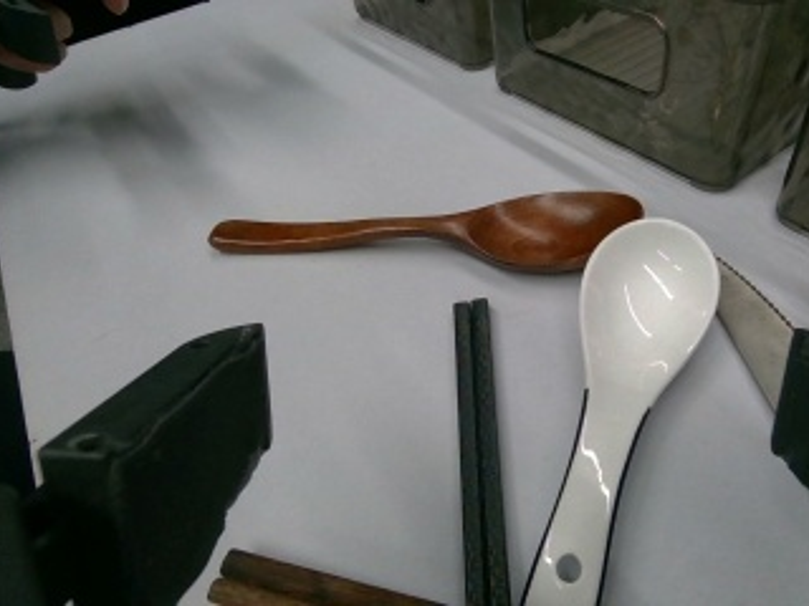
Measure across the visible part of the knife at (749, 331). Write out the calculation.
Actual size ≈ 1.9 cm
Edge pixels: (732, 342), (780, 314)
Size in pixels = sqrt((780 - 732)^2 + (342 - 314)^2) = 56 px
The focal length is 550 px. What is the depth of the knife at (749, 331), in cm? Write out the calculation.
Distance from the camera = focal length * actual size / size in pixels = 550 * 1.9 / 56 = 18.7 cm
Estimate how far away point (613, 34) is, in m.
0.223
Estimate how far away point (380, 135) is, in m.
0.294
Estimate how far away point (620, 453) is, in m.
0.142
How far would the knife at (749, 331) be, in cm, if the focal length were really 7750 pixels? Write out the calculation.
Distance from the camera = focal length * actual size / size in pixels = 7750 * 1.9 / 56 = 262.9 cm
